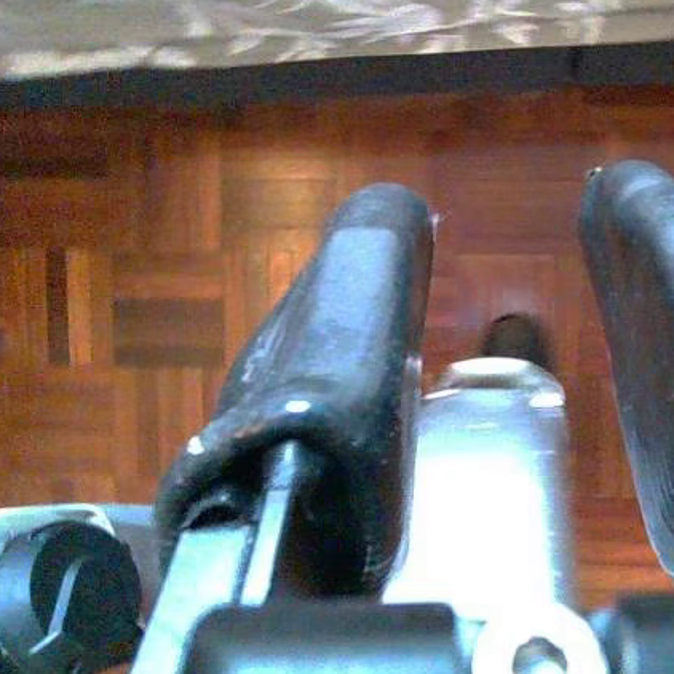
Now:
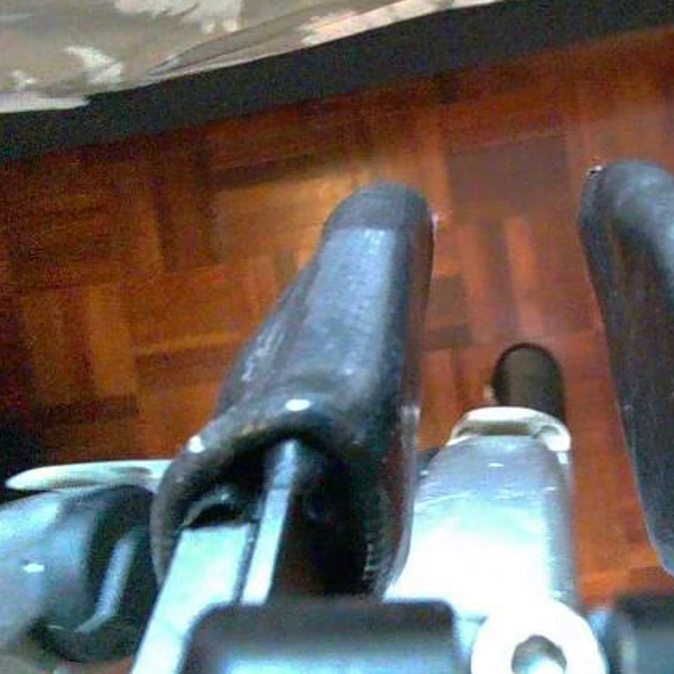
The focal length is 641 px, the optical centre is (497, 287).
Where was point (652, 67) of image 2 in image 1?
[423, 131]
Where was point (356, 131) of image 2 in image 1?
[138, 147]
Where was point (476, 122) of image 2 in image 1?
[253, 157]
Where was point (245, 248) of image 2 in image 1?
[15, 243]
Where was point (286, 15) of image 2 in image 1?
out of view
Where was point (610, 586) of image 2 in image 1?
hidden
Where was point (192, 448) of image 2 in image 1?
on the gripper
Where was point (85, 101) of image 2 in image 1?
out of view
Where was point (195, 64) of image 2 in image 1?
out of view
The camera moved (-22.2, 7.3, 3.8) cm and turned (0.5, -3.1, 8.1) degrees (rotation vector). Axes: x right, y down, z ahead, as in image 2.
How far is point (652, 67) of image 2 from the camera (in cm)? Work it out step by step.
Same point in image 1: (423, 131)
Lens distortion: small
With the camera's turn undone = (423, 131) rotated by (-0.5, 3.1, -8.1) degrees = (437, 147)
Parallax in x = 437 - 652 = -215 px
Pixels from centre = 437 - 497 = -60 px
Depth = (focal length * move right - pixels from centre * move ahead) / parallax = (641 * (-22.2) - (-60) * 3.8) / (-215) = (-14230.2 - (-228)) / (-215) = -14002.2 / (-215) = 65.1 cm
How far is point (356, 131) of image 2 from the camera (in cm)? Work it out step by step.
Same point in image 1: (138, 147)
Lens distortion: small
With the camera's turn undone = (138, 147) rotated by (-0.5, 3.1, -8.1) degrees = (168, 205)
Parallax in x = 168 - 356 = -188 px
Pixels from centre = 168 - 497 = -329 px
Depth = (focal length * move right - pixels from centre * move ahead) / parallax = (641 * (-22.2) - (-329) * 3.8) / (-188) = (-14230.2 - (-1250.2)) / (-188) = -12980 / (-188) = 69.0 cm
